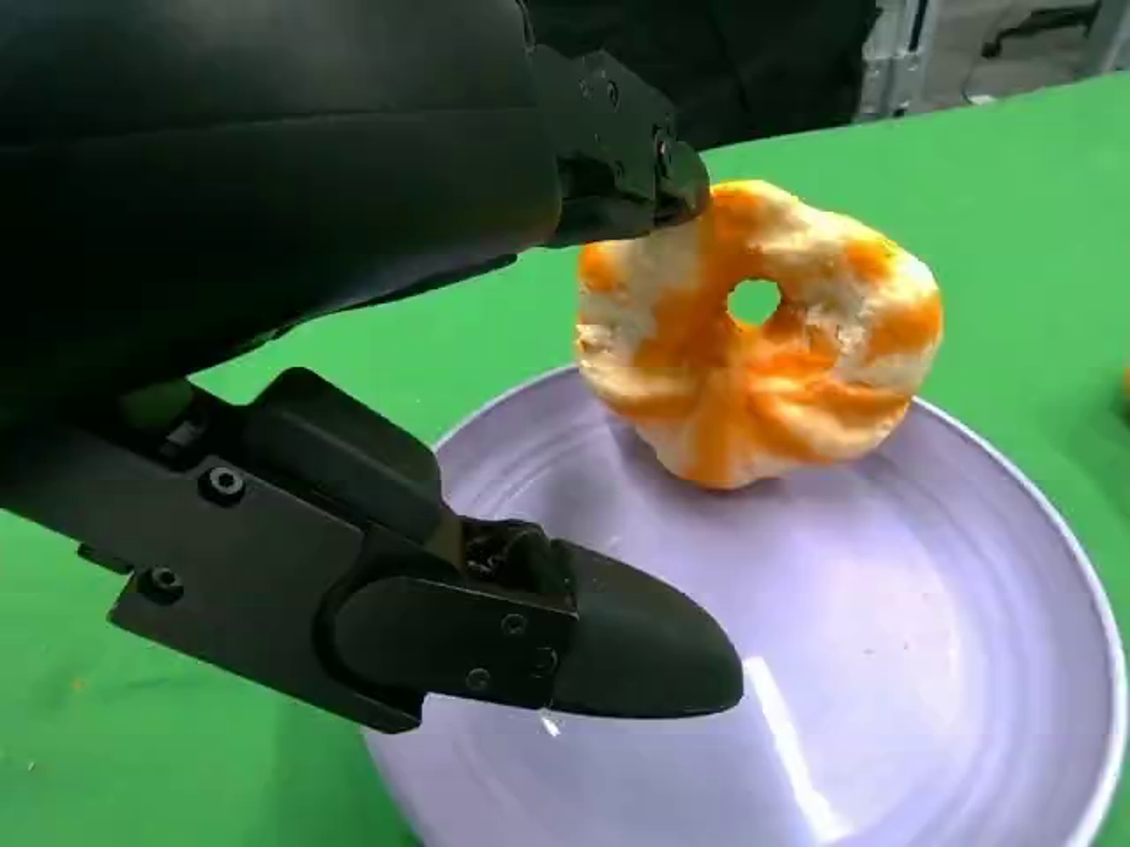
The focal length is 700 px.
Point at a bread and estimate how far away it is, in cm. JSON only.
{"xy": [760, 337], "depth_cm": 19.7}
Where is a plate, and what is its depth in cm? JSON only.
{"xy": [919, 708], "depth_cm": 17.6}
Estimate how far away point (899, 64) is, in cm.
79.5
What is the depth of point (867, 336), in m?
0.17
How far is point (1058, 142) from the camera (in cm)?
43.4
